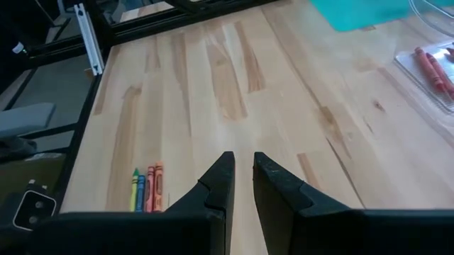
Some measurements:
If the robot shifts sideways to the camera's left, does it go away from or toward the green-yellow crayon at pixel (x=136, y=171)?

toward

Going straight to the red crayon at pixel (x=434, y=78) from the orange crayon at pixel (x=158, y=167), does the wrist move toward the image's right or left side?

right

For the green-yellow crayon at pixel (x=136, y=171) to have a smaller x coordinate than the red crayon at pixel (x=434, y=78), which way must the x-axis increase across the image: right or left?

right

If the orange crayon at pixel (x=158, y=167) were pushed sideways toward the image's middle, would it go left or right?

right

